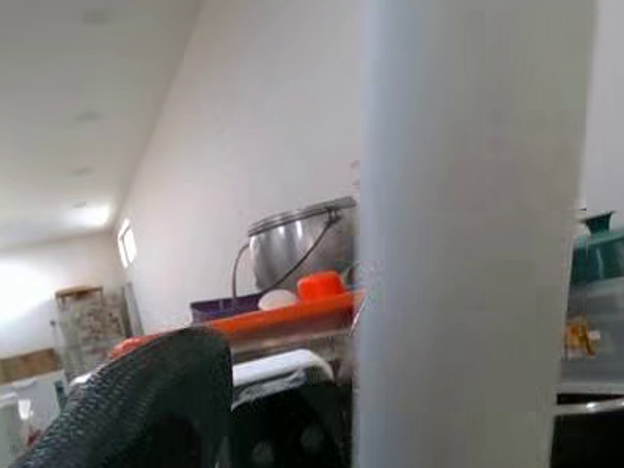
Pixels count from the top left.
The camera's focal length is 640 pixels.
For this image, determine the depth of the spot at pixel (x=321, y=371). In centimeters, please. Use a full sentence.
The spot at pixel (x=321, y=371) is at a depth of 21.7 cm.
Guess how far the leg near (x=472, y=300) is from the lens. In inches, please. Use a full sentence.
The camera is separated from the leg near (x=472, y=300) by 3.1 in.
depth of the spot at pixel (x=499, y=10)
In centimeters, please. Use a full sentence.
The range from the camera to the spot at pixel (x=499, y=10) is 7.1 cm.
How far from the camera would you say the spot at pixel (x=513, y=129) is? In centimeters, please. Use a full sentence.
In this image, the depth of the spot at pixel (x=513, y=129) is roughly 7.6 cm.
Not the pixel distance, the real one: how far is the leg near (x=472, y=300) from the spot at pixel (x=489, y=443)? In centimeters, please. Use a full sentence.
In the real scene, the leg near (x=472, y=300) and the spot at pixel (x=489, y=443) are separated by 1.8 cm, point to point.
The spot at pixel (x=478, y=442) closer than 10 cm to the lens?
Yes
